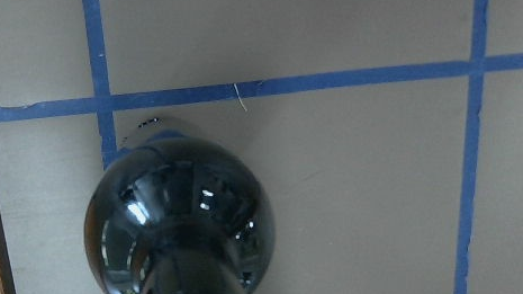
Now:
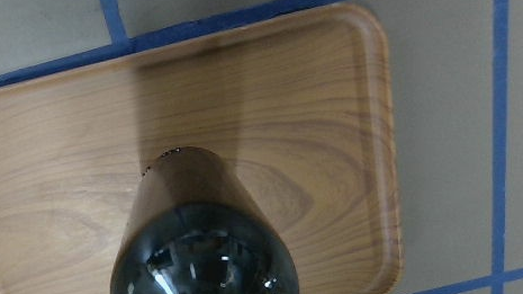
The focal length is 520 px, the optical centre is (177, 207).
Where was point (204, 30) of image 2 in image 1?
out of view
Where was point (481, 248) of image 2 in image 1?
out of view
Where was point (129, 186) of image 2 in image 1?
out of view
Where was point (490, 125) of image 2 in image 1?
hidden
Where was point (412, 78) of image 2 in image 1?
[25, 210]
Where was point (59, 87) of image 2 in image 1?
out of view
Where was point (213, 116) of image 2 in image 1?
out of view
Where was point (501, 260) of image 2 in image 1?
out of view
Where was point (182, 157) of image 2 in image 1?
out of view
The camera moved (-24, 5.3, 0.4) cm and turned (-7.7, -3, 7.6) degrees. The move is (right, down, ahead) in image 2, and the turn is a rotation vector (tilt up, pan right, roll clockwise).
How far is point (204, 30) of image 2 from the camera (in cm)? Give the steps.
In image 1: out of view, so can't triangulate
Depth ≈ 32.5 cm
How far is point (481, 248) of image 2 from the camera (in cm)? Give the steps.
In image 1: out of view, so can't triangulate
Depth ≈ 40.1 cm
